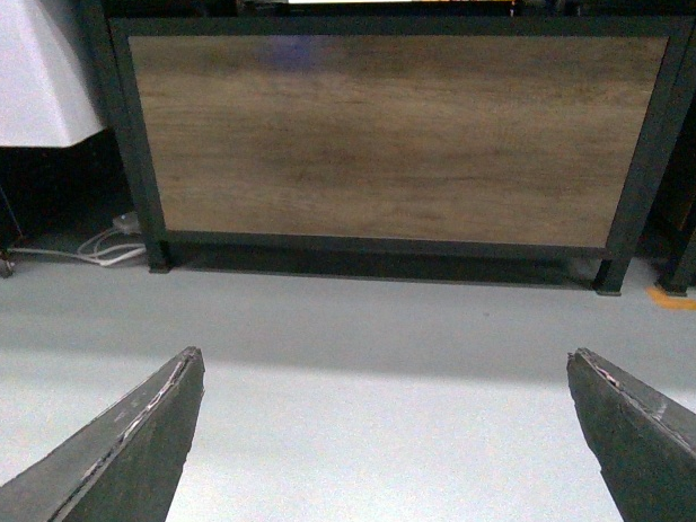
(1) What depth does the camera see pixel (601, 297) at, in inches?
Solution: About 39.7 in.
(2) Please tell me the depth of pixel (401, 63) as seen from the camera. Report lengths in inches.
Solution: About 31.8 in.
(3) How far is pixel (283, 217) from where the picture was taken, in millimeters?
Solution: About 994 mm.
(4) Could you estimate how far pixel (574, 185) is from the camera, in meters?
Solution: About 0.897 m.
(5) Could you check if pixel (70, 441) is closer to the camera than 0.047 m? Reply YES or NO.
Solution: NO.
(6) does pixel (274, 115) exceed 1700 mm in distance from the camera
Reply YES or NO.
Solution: NO.
